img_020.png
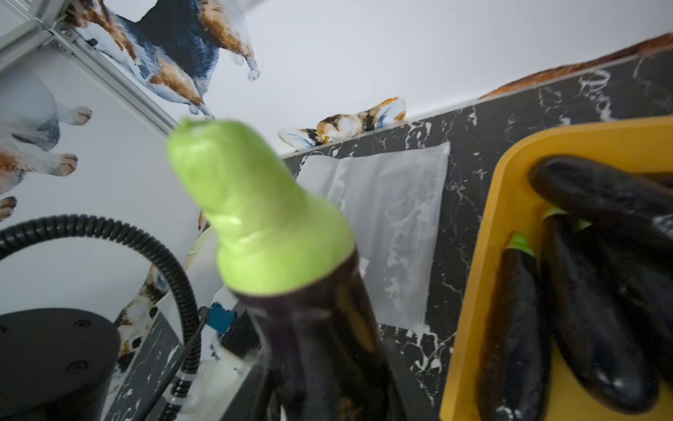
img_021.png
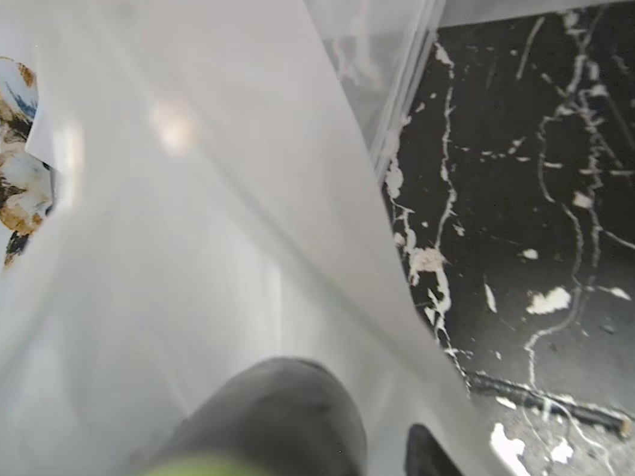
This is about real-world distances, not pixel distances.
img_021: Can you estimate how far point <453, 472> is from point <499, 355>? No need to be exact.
Approximately 99 millimetres.
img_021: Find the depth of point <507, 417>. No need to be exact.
Roughly 167 millimetres from the viewpoint.
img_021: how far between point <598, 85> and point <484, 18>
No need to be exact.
Roughly 46 millimetres.
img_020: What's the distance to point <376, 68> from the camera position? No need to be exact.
I'd say 408 millimetres.
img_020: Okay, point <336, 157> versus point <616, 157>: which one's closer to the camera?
Point <616, 157> is closest.
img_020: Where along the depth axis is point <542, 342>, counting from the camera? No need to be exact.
That's 195 millimetres.
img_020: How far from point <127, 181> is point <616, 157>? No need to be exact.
They're about 788 millimetres apart.
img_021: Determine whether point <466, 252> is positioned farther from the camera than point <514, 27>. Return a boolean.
True
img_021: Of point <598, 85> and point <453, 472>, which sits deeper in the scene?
Point <598, 85>, it's more distant.
